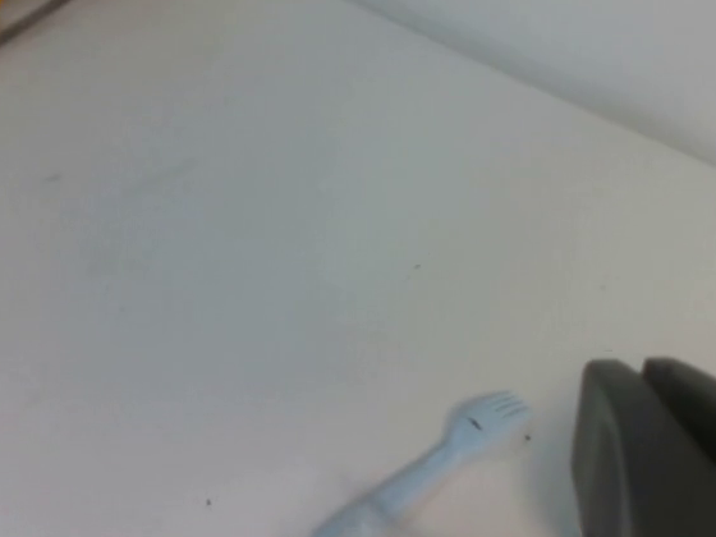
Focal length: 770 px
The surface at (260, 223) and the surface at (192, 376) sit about 15 centimetres from each other.
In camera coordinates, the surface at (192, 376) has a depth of 53 centimetres.
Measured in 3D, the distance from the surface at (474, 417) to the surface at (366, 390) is 7 centimetres.
